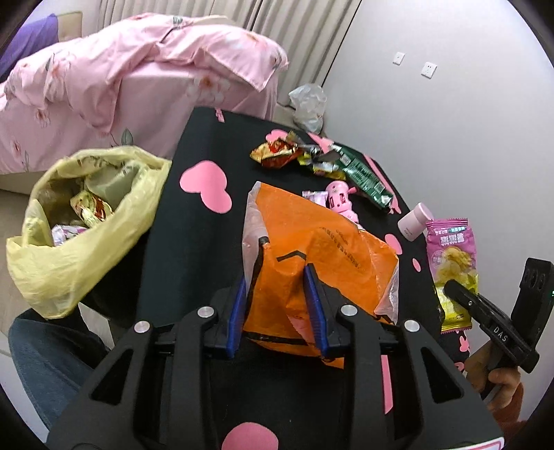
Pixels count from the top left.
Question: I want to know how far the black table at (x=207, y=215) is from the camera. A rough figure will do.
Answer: 22 cm

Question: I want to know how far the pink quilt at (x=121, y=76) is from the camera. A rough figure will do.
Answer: 31 cm

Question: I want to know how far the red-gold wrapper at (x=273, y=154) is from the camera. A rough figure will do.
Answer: 31 cm

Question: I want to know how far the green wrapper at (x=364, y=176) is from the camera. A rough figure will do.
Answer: 36 cm

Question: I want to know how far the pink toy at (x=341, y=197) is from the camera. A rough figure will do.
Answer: 29 cm

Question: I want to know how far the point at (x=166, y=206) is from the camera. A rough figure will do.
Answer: 21 cm

